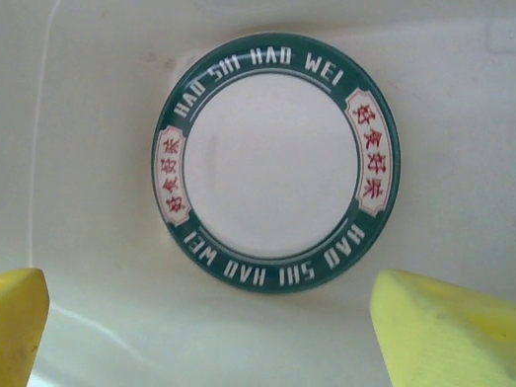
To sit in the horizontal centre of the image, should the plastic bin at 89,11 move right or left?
Right
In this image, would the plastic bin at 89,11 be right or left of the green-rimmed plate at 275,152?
Left
